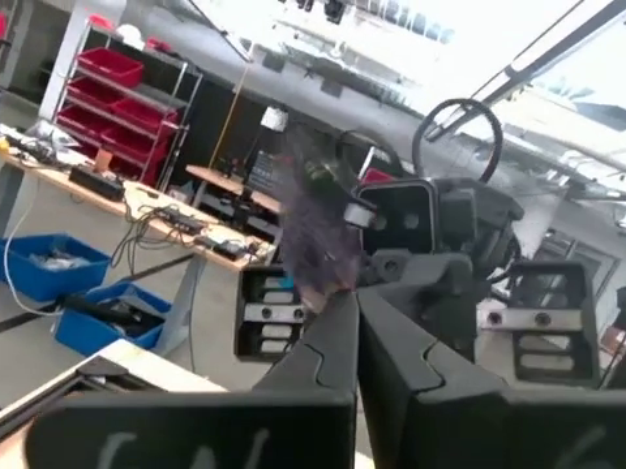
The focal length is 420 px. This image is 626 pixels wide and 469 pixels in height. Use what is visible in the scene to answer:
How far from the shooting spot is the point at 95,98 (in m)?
4.597

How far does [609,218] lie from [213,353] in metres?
4.281

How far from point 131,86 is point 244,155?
142.1cm

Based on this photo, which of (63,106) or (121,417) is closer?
(121,417)

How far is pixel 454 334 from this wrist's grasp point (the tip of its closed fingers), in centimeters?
9.6

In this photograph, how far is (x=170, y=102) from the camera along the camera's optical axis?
15.567ft

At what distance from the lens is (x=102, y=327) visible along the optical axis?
81.29 inches

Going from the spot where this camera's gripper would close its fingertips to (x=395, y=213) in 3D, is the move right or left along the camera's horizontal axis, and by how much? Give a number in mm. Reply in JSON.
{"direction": "right", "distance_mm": 36}

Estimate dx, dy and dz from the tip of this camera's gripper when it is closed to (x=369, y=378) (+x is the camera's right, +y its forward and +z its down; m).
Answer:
(0.000, -0.025, 0.009)

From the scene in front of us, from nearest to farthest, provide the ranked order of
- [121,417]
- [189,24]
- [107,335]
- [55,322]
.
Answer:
[121,417] < [107,335] < [55,322] < [189,24]

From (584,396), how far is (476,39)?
4003mm

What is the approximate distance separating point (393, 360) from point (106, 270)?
2.956 metres

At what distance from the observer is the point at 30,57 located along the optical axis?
15.874ft

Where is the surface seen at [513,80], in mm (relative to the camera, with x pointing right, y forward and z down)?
(1317, 2750, -1017)

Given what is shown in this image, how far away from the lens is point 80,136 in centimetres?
458.1

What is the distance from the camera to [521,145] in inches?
179.24

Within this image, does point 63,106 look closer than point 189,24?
Yes

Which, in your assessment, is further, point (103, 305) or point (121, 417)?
point (103, 305)

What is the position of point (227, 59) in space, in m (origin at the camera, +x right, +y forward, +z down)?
(-0.983, 4.881, -2.024)

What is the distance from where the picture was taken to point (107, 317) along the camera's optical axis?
7.043 ft

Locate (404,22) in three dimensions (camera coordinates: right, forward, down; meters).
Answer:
(0.821, 3.749, -1.890)

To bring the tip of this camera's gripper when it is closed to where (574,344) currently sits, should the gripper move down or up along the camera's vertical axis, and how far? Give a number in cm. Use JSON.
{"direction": "down", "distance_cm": 3.0}

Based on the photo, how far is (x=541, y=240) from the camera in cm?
454.2

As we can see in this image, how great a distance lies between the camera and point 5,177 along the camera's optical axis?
7.778ft

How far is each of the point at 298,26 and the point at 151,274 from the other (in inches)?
114.81

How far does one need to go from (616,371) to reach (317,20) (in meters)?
4.450

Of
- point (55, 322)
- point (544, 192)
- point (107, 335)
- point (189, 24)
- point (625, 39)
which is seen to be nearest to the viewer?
point (107, 335)
